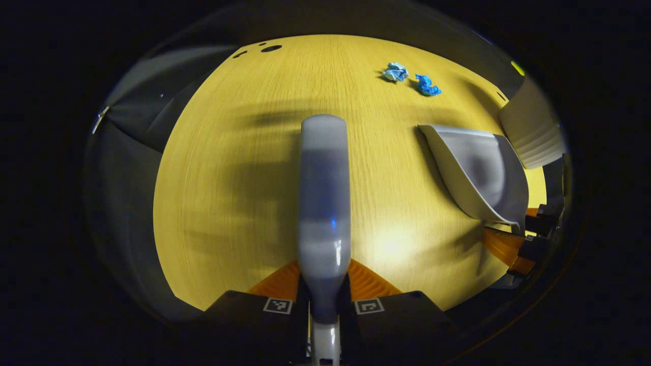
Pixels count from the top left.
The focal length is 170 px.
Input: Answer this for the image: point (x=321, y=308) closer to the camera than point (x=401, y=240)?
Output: yep
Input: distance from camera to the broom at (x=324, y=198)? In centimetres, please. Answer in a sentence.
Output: The photo places the broom at (x=324, y=198) at a depth of 11.1 cm.
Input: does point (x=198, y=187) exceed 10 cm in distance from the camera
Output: yep
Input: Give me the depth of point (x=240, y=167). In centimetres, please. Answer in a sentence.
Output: In camera coordinates, point (x=240, y=167) has a depth of 15.9 cm.
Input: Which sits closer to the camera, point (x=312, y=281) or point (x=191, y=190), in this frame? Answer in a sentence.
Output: Of point (x=312, y=281) and point (x=191, y=190), the lower depth value goes to point (x=312, y=281).
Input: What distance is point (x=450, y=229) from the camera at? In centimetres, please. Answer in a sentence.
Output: The camera is separated from point (x=450, y=229) by 14.7 cm.
